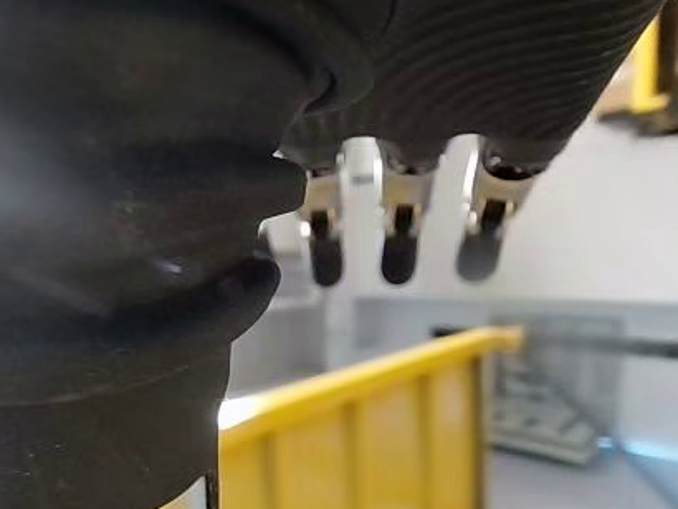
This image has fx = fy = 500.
> Check whether the distance from the camera to the surface at 25,167 is below 0.024 metres.
(a) Yes
(b) No
b
> How far away does the surface at 346,25 sit from the point where this was shot?
(a) 0.03 metres
(b) 0.06 metres
b
> What is the distance between the camera and the surface at 0,430?
(a) 0.03 metres
(b) 0.06 metres
b
> Which is the more distant of the surface at 119,342 and the surface at 181,483?
(a) the surface at 181,483
(b) the surface at 119,342
a
> Let me know whether the surface at 197,389 is farther from the camera than 0.1 metres.
(a) No
(b) Yes
a
> How long would a straight line from the surface at 0,430 to the surface at 346,25 be?
(a) 0.10 metres
(b) 0.07 metres
b
> Estimate how far the surface at 181,483 lies from the surface at 55,461 in the physical scene. Round it.
0.02 metres.
> How far is the surface at 119,342 away from the surface at 25,167?
(a) 0.02 metres
(b) 0.01 metres
(c) 0.04 metres
a
